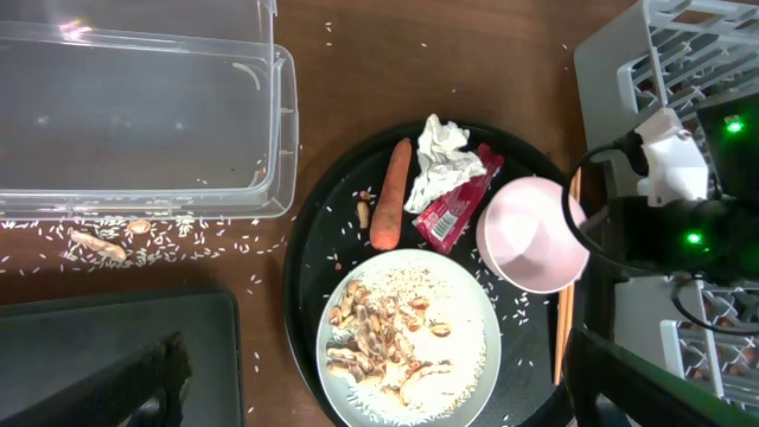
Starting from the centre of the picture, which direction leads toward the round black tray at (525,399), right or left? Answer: right
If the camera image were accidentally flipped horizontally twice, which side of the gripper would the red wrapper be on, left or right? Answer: right
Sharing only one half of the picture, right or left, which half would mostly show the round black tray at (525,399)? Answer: right
